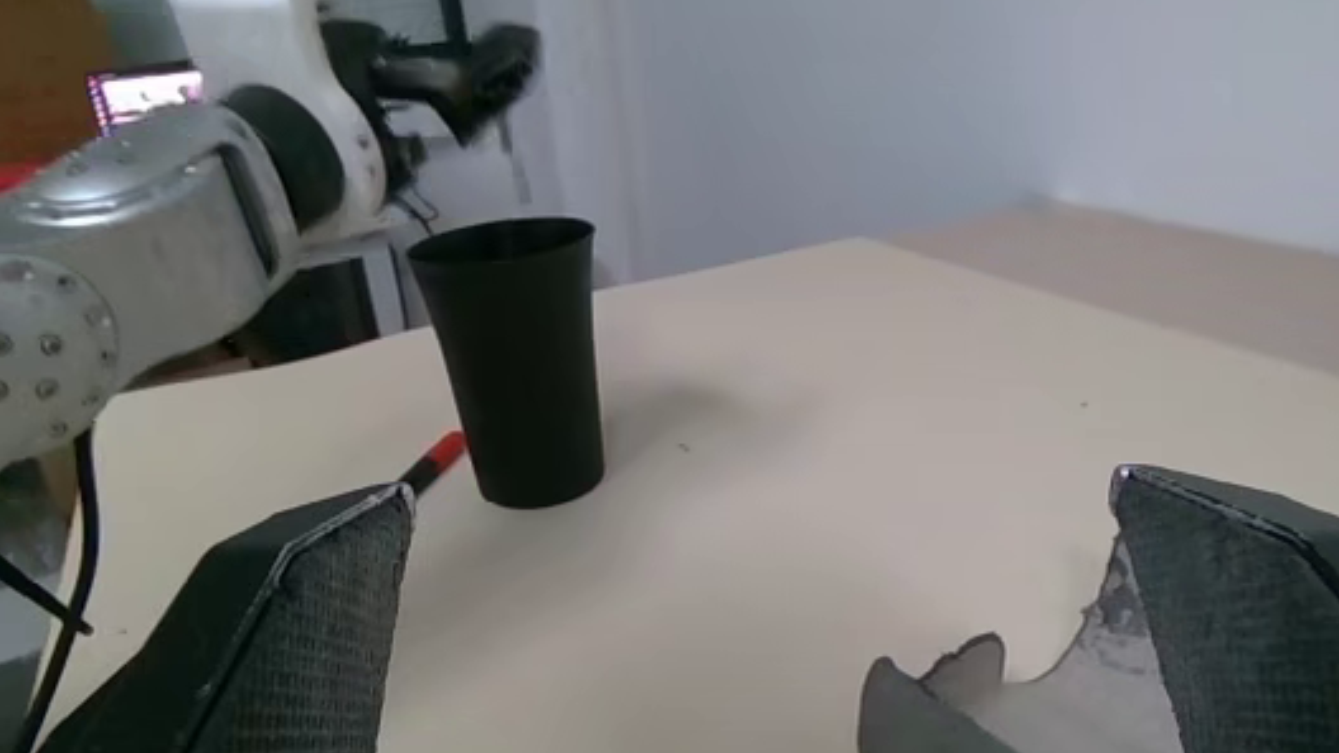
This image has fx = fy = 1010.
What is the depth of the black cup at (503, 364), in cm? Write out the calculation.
True span ~ 6.3 cm
Opposite edges: (446, 366), (593, 361)
Apparent span = sqrt((593 - 446)**2 + (366 - 361)**2) = 147 px
Distance from the camera = focal length * true span / apparent span = 1010 * 6.3 / 147 = 43.3 cm
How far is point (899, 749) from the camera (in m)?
0.267
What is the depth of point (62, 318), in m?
0.244
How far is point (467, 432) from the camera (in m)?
0.451
